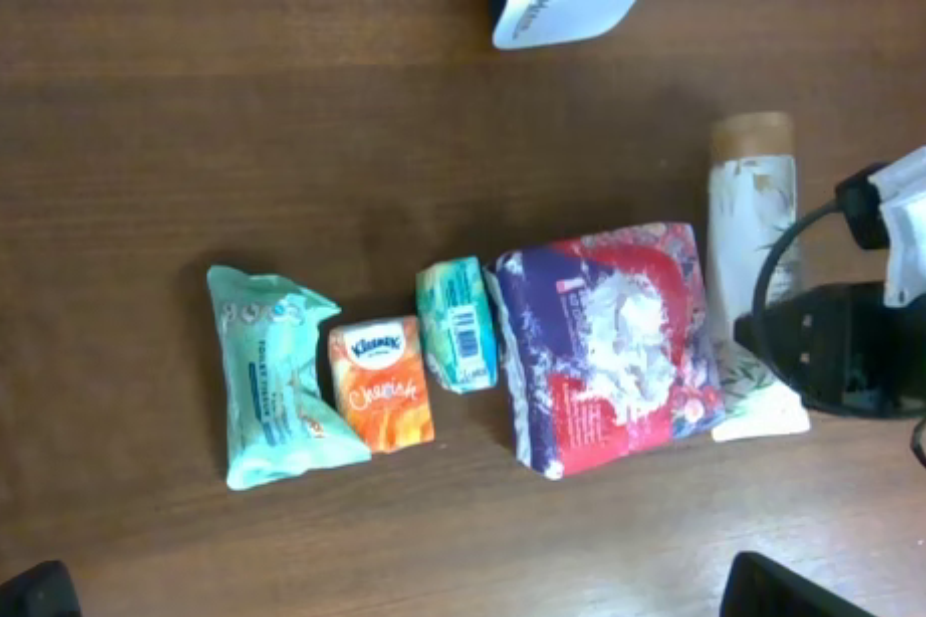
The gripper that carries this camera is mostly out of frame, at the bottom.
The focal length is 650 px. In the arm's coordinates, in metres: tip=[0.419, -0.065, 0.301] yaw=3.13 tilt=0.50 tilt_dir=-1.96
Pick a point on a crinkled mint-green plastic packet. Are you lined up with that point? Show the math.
Crinkled mint-green plastic packet: pixel (290, 435)
Where the gripper would land: (306, 426)
Gap right in the picture ≈ -0.009 m
Gap up in the picture ≈ -0.004 m
Picture right, in the arm's axes = (cos(yaw), sin(yaw)) = (cos(3.13), sin(3.13)) = (-1.000, 0.012)
Picture up, in the arm's axes = (-sin(yaw), cos(yaw)) = (-0.012, -1.000)
Move = gap right × picture right + gap up × picture up = -0.009 × (-1.000, 0.012) + (-0.004) × (-0.012, -1.000) = (0.009, 0.004) m
Goal = tip + move = (0.419, -0.065) + (0.009, 0.004) = (0.428, -0.061) m
Distance to move = √(0.009² + 0.004²) = 0.010 m
Lined up (within 0.02 m)? 0.010 < 0.02, so yes
